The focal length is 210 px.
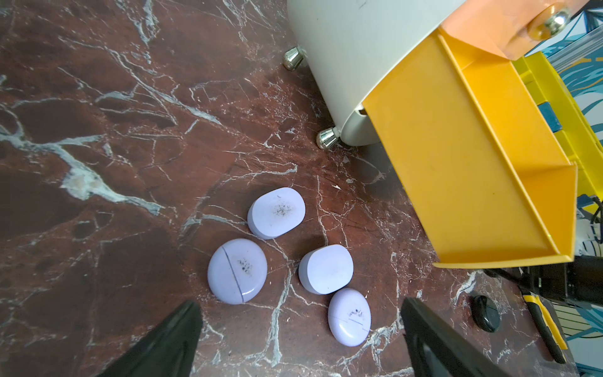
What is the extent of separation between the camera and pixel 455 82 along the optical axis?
0.479ft

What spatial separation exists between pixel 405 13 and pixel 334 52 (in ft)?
0.235

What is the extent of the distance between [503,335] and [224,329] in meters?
0.480

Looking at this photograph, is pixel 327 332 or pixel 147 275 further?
pixel 327 332

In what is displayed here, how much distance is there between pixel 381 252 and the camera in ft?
0.945

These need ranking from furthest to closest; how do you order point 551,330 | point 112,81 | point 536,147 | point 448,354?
point 551,330 → point 536,147 → point 112,81 → point 448,354

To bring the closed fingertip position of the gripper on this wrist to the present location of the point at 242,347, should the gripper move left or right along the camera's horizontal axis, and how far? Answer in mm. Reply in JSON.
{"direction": "left", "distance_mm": 49}

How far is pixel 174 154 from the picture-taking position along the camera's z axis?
0.200m

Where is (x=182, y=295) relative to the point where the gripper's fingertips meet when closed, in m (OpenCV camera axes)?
(-0.095, 0.031, 0.074)

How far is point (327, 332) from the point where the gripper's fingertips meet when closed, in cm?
15.3

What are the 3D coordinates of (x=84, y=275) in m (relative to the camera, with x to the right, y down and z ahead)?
(-0.150, 0.057, 0.146)

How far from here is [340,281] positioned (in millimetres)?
215

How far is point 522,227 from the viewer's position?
142 millimetres

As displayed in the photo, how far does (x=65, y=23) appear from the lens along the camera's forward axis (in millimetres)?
191

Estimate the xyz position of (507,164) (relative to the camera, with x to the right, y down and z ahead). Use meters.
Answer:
(0.136, -0.014, 0.139)

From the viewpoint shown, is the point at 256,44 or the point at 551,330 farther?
the point at 551,330

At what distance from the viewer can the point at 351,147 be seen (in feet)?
1.082

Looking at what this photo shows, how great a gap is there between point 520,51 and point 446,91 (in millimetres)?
145

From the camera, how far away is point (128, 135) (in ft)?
0.612

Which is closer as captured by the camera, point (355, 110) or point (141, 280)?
point (141, 280)

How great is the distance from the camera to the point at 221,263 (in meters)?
0.171

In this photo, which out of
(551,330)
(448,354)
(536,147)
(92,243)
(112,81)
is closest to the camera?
(448,354)

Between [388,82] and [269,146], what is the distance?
141mm

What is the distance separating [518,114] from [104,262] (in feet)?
1.490

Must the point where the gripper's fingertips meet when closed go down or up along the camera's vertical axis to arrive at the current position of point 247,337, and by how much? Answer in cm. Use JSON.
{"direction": "down", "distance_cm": 7.0}

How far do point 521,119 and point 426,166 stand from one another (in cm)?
20.3

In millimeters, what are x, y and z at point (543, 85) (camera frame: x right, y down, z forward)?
(529, -209, 461)
